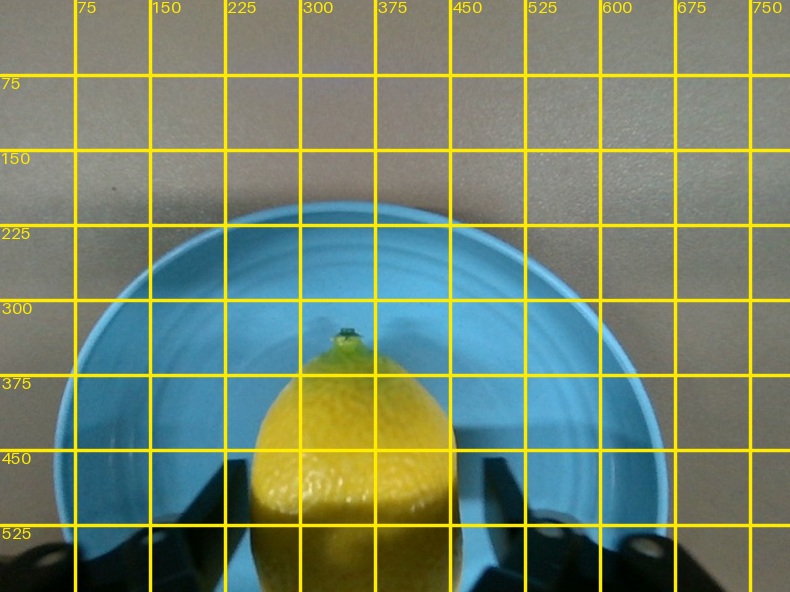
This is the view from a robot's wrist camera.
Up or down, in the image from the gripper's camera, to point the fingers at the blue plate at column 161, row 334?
up
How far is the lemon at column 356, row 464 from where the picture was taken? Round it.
about 11 centimetres
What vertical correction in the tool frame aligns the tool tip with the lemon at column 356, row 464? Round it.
up by 3 centimetres
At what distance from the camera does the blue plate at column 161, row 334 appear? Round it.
about 16 centimetres
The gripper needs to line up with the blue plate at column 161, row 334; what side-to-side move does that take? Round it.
left by 7 centimetres
